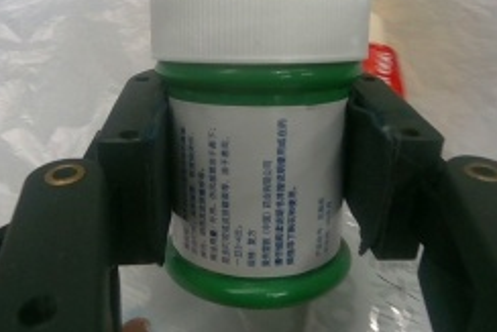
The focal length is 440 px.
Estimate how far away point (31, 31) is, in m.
0.16
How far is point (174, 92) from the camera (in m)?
0.09
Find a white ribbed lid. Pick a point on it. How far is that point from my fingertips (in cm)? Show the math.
Where the fingertips would meet: pixel (248, 113), depth ≈ 10.8 cm
White ribbed lid: pixel (251, 25), depth ≈ 8.1 cm
Forward = object depth − fingertip depth = 8.1 − 10.8 = -2.7 cm
Right of the fingertips ≈ -0.1 cm
Down from the fingertips ≈ -1.5 cm
Total distance = √(forward² + right² + down²) = √((-2.7)² + (-0.1)² + (-1.5)²) = 3.1 cm
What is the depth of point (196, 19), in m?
0.08
